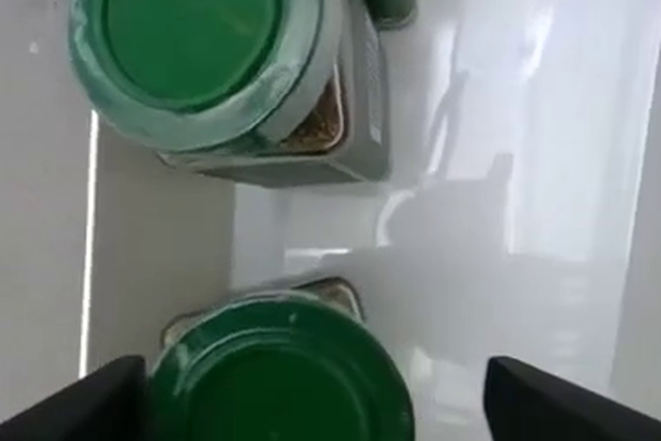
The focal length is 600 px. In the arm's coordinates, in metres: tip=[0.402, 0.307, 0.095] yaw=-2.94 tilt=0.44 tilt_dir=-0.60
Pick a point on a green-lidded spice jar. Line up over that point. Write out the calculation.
Green-lidded spice jar: at (278, 429)
Going straight down, the gripper lands at: (322, 387)
Gap right in the picture ≈ -0.003 m
Gap up in the picture ≈ -0.004 m
Picture right, in the arm's axes = (cos(yaw), sin(yaw)) = (cos(-2.94), sin(-2.94)) = (-0.980, -0.200)
Picture up, in the arm's axes = (-sin(yaw), cos(yaw)) = (0.200, -0.980)
Move = gap right × picture right + gap up × picture up = -0.003 × (-0.980, -0.200) + (-0.004) × (0.200, -0.980) = (0.002, 0.005) m
Goal = tip + move = (0.402, 0.307) + (0.002, 0.005) = (0.404, 0.312) m
Distance to move = √(0.002² + 0.005²) = 0.005 m
Already lined up (within 0.02 m)? 0.005 < 0.02, so yes
